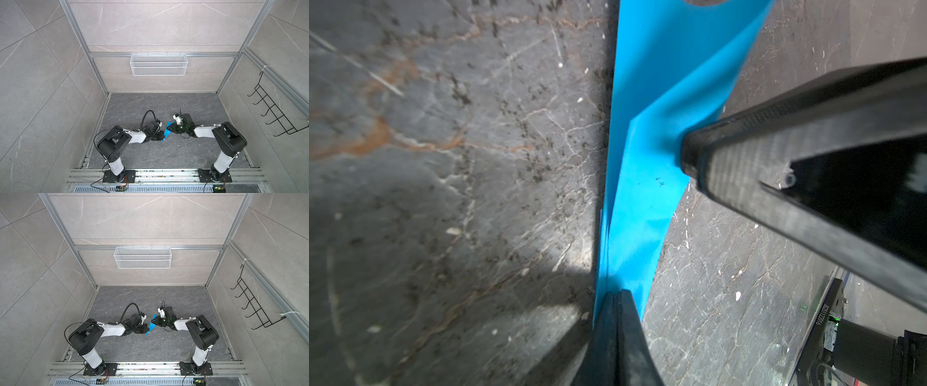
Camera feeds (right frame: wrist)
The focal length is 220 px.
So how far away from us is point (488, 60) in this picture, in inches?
It's about 2.7 inches away.

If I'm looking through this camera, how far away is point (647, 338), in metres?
Estimated at 0.112 metres.

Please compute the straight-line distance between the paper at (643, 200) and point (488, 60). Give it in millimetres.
approx 77 millimetres

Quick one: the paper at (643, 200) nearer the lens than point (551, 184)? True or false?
false

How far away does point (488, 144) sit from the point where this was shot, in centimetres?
The depth is 6.9 centimetres.

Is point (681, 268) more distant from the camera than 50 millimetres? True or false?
true

